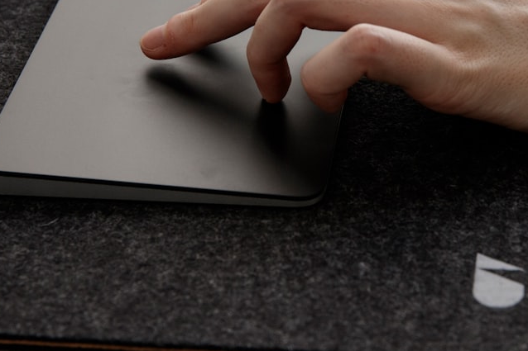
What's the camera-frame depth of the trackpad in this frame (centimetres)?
48.7 cm.
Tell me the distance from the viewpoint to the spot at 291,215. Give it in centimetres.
46.0 cm.
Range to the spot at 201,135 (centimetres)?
47.4 cm.
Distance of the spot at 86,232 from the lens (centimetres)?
45.6 cm.
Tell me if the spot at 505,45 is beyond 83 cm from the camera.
No.
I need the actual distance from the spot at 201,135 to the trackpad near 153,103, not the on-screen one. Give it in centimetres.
2.5 cm.
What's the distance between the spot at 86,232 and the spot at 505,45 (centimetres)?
16.4 cm.
